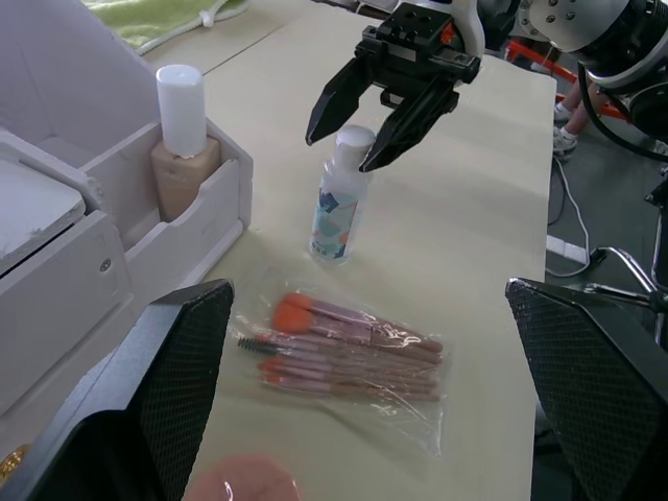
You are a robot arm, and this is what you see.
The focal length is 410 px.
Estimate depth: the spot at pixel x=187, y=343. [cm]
7.3
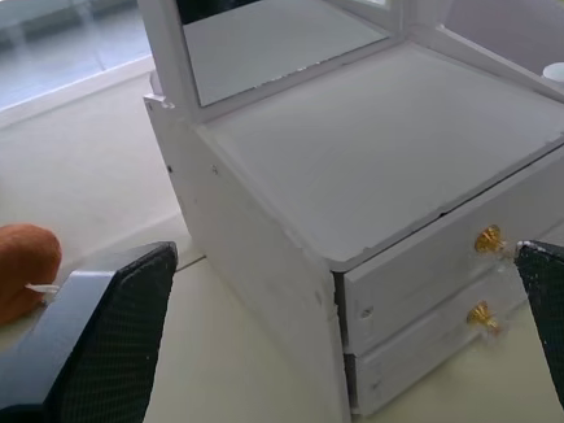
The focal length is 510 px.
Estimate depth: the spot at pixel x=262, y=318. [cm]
30.6
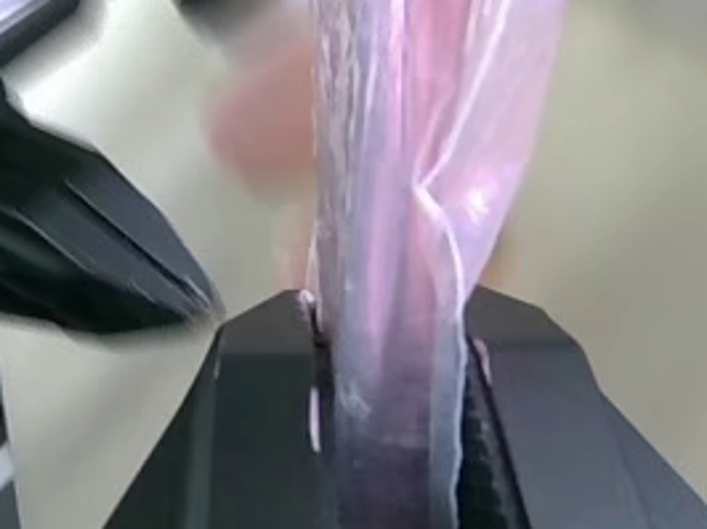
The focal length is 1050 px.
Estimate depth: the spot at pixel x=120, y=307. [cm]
14.4
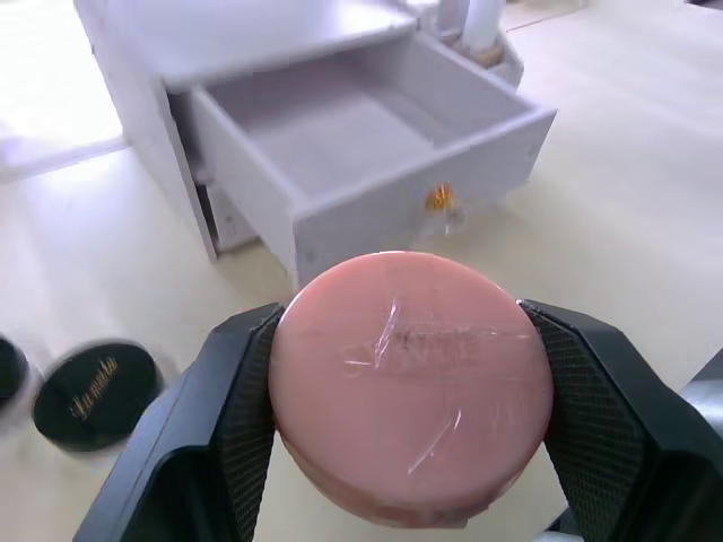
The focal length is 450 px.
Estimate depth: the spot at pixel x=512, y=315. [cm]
8.5
